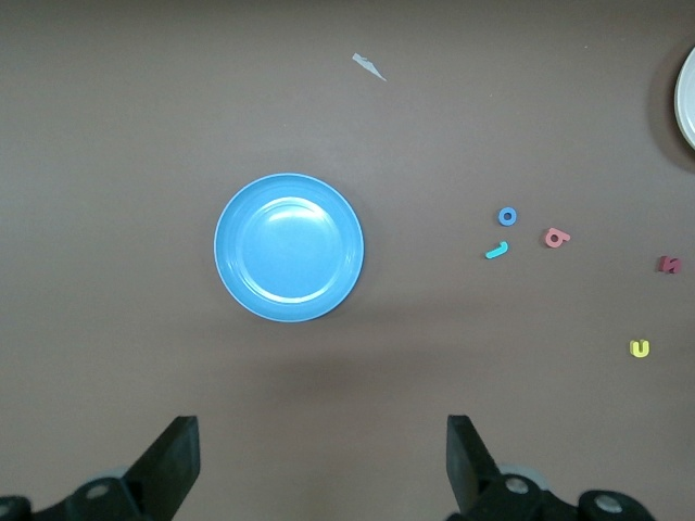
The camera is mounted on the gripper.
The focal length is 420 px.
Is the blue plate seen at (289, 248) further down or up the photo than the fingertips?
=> up
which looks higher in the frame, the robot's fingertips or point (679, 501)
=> the robot's fingertips
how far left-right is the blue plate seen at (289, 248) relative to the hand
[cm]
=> left: 7.5cm
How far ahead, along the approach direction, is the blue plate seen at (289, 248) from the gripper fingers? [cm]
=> 41.9cm
